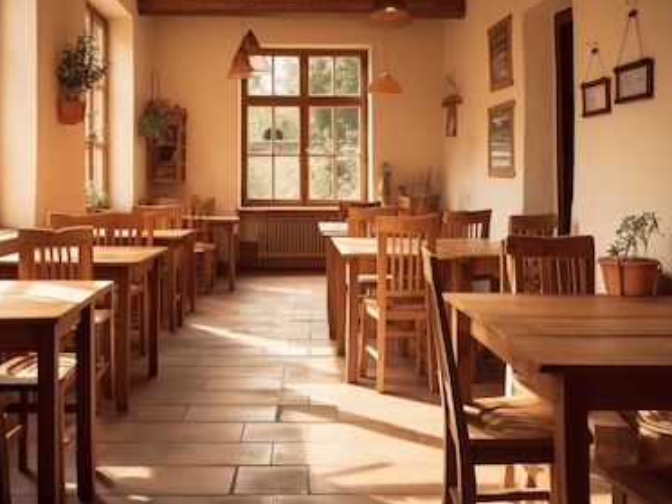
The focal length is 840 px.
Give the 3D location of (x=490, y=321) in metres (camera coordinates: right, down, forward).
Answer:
(0.42, 0.19, 2.30)

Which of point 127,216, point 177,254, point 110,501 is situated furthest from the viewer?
point 177,254

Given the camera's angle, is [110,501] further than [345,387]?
No

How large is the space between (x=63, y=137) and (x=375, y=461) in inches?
156

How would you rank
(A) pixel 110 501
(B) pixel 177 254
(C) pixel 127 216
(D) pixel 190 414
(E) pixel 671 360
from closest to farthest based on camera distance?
(E) pixel 671 360 < (A) pixel 110 501 < (D) pixel 190 414 < (C) pixel 127 216 < (B) pixel 177 254

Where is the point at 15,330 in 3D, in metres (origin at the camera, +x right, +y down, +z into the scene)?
(-0.93, 0.23, 2.41)

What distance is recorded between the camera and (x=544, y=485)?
2940 mm

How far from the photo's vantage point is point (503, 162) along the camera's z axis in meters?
7.74

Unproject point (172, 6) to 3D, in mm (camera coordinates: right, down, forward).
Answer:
(-1852, -2777, 9440)

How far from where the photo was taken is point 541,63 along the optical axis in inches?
279

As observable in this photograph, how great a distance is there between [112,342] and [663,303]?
8.01 ft

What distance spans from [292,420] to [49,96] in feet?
10.6

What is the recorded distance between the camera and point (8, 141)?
18.0ft

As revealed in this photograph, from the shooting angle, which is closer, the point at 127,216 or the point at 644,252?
the point at 644,252

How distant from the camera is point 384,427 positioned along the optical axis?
12.8 feet

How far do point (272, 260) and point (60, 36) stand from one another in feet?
16.1

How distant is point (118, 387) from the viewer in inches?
159

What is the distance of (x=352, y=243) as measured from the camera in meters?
5.17

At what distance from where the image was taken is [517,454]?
7.20 ft

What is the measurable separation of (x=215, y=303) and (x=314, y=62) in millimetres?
4163

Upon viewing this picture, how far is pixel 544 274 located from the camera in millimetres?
3241

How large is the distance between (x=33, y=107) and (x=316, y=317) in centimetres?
282
